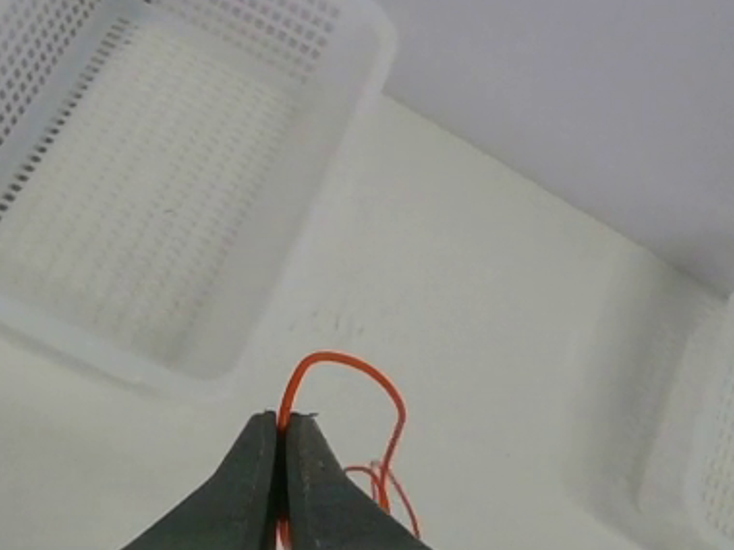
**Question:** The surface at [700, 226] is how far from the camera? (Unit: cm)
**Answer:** 70.1 cm or so.

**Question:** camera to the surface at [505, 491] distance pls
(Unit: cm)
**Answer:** Roughly 60.7 cm from the viewpoint.

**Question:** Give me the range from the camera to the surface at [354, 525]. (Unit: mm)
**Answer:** It's about 86 mm away.

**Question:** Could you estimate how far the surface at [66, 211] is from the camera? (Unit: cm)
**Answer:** 55.9 cm, roughly.

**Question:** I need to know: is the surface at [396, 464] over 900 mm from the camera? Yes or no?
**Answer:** No

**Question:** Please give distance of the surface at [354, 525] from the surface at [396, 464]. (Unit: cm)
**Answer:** 51.1 cm or so.

